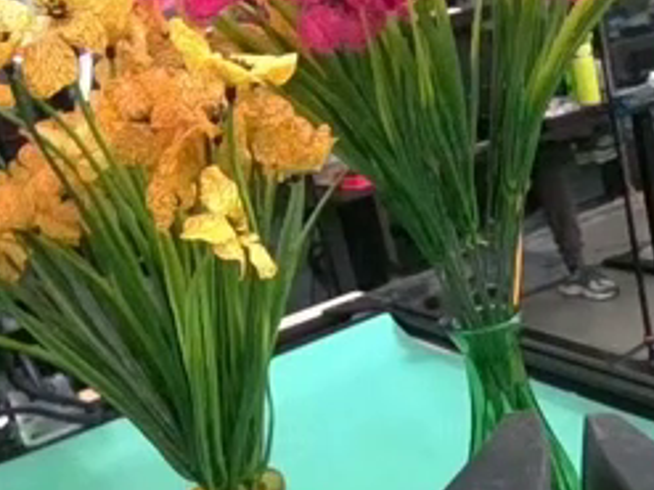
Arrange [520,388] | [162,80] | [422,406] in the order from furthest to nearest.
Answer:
[422,406], [520,388], [162,80]

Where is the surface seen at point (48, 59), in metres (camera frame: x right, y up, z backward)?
(-0.085, 0.058, -0.298)

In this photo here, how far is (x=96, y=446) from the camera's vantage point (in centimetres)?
72.4

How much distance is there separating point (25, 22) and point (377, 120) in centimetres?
12.5

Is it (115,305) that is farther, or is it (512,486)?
(115,305)

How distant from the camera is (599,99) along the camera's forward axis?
120.90 inches

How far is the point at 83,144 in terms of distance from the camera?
0.30 m

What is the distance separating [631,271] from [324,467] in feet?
9.87

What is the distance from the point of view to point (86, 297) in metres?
0.33

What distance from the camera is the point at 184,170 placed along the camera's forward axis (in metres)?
0.29

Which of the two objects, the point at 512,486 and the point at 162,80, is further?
the point at 162,80

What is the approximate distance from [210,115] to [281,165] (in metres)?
0.03

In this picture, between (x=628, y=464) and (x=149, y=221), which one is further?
(x=149, y=221)

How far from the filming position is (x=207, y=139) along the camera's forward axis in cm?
30.0

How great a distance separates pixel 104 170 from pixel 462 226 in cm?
14.4

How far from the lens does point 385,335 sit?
806 millimetres

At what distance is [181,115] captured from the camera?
29.0cm

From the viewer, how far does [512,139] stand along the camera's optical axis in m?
0.35

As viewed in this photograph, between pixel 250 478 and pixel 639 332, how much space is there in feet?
8.71

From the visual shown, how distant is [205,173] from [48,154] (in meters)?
0.06

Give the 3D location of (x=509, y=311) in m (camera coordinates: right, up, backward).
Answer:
(0.083, -0.030, -0.381)

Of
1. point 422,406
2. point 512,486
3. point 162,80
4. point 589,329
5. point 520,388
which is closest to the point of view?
point 512,486

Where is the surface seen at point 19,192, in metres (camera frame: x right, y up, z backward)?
(-0.102, 0.017, -0.319)
